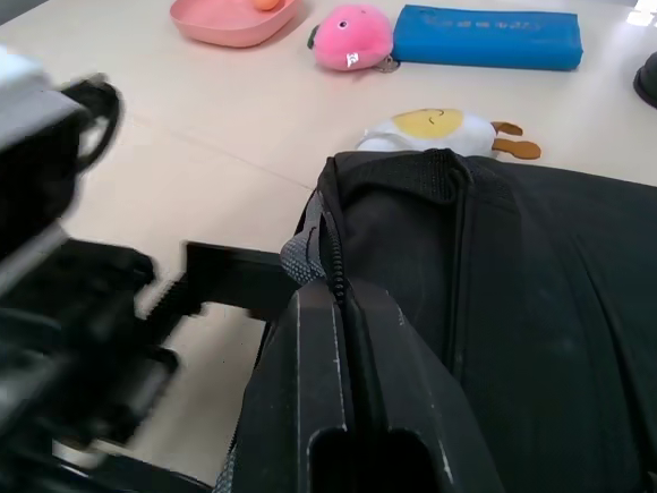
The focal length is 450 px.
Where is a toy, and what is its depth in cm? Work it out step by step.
Location: (353, 39)
Edge pixels: (310, 37), (391, 37)
Size in pixels = 391 - 310 = 81 px
True size ≈ 8.2 cm
Distance = focal length * true size / size in pixels = 450 * 8.2 / 81 = 45.6 cm
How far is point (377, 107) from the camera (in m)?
0.418
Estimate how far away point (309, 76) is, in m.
0.460
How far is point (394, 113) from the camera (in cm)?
41.0
